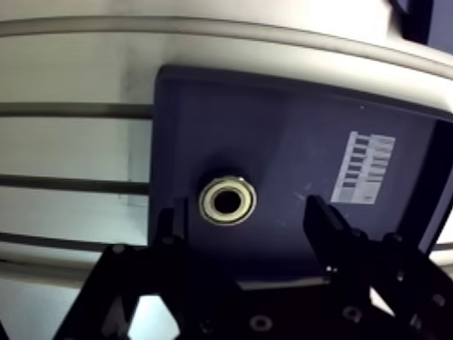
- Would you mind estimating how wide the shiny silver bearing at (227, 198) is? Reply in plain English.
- That'd be about 3.4 centimeters.
